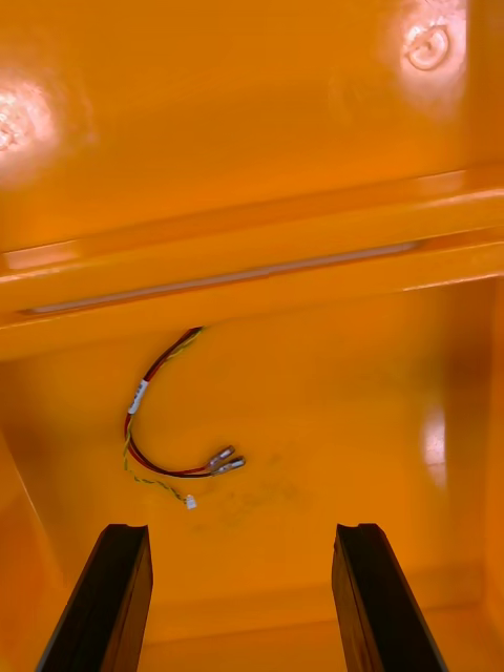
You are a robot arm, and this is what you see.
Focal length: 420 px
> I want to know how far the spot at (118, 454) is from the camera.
25.7 cm.
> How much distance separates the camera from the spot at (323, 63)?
19.0 cm.
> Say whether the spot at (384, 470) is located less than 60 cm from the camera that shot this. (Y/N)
Y.
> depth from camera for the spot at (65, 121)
19.5 cm.
